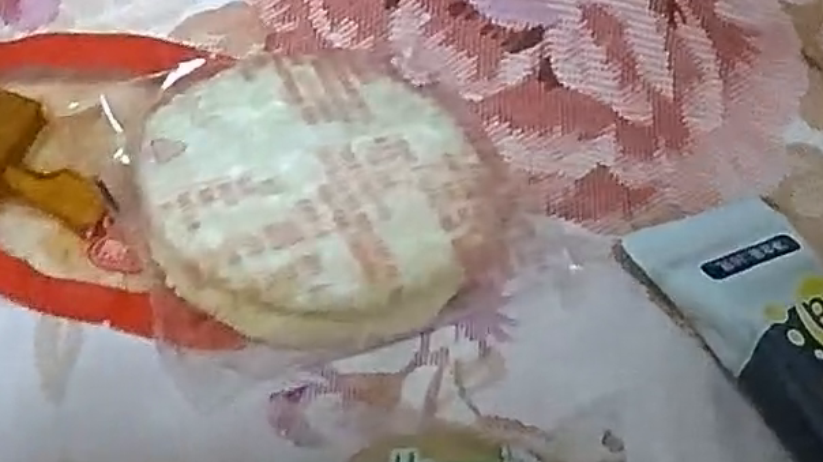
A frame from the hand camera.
Going by the picture, should the round rice cracker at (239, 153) be shifted right or left to make it less off-centre?
Right
If air were blown at the round rice cracker from the photo's middle outward, which way would the round rice cracker be pushed, left or right?
Left
